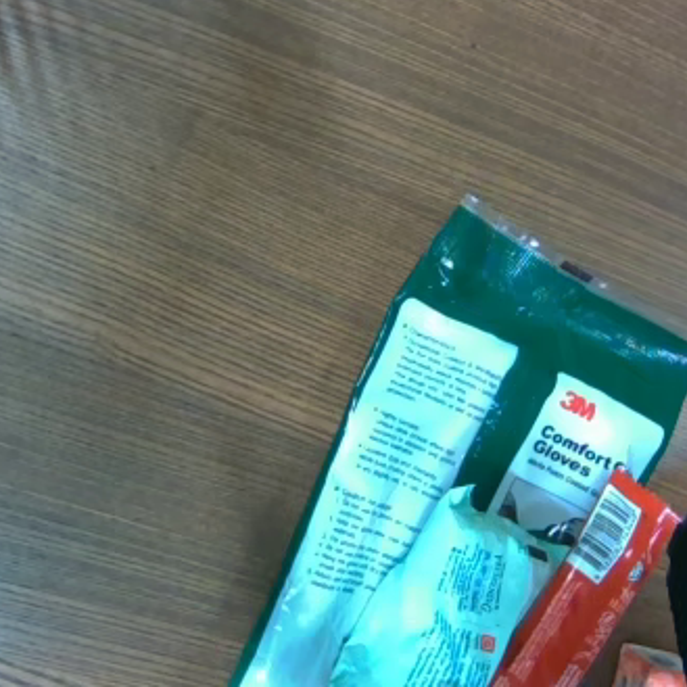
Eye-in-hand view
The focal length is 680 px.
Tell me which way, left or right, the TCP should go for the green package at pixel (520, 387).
right

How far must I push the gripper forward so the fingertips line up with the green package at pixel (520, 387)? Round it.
6 inches

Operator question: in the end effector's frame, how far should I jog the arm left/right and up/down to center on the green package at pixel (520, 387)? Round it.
right by 3 inches and down by 3 inches

